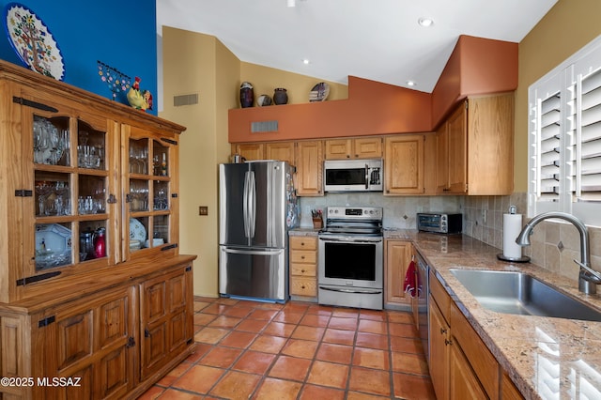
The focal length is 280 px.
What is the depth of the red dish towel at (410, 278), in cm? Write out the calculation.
Edge pixels: (412, 259), (412, 297)
True size: about 36.4 cm
Size in the image = 297 - 259 = 38 px
Depth = focal length * true size / size in the image = 280 * 36.4 / 38 = 268.2 cm
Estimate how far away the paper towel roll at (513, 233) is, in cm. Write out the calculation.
Edge pixels: (513, 213), (512, 259)
True size: about 30.3 cm
Size in the image = sqrt((513 - 512)^2 + (259 - 213)^2) = 46 px
Depth = focal length * true size / size in the image = 280 * 30.3 / 46 = 184.4 cm
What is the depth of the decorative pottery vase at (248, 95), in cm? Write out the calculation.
Edge pixels: (247, 81), (247, 107)
True size: about 36.7 cm
Size in the image = 107 - 81 = 26 px
Depth = focal length * true size / size in the image = 280 * 36.7 / 26 = 395.2 cm
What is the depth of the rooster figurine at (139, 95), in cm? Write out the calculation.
Edge pixels: (138, 77), (138, 109)
True size: about 23.6 cm
Size in the image = 109 - 77 = 32 px
Depth = focal length * true size / size in the image = 280 * 23.6 / 32 = 206.5 cm
